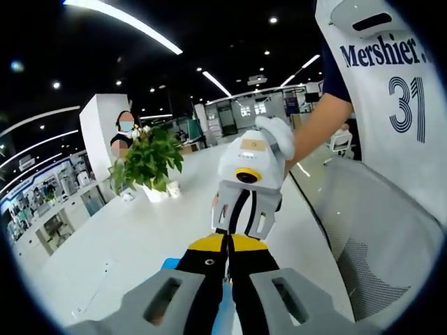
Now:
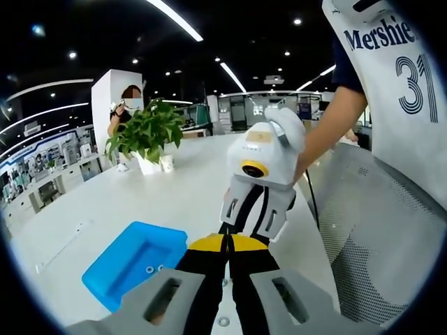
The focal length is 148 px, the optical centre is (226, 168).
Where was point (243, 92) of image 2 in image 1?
[228, 96]
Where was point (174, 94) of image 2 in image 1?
[161, 109]
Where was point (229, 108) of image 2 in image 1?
[217, 114]
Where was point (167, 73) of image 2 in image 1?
[152, 90]
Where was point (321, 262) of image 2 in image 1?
[327, 263]
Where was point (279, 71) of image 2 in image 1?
[261, 70]
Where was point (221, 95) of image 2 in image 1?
[207, 102]
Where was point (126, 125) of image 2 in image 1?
[127, 159]
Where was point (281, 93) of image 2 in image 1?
[265, 91]
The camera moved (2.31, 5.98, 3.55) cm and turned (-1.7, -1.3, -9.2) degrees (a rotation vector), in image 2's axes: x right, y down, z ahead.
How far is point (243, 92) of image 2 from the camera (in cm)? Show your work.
In image 1: (228, 96)
Lens distortion: too large to triangulate
Depth ≈ 504.0 cm
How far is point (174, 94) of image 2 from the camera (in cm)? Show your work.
In image 1: (161, 109)
Lens distortion: too large to triangulate
Depth ≈ 427.8 cm
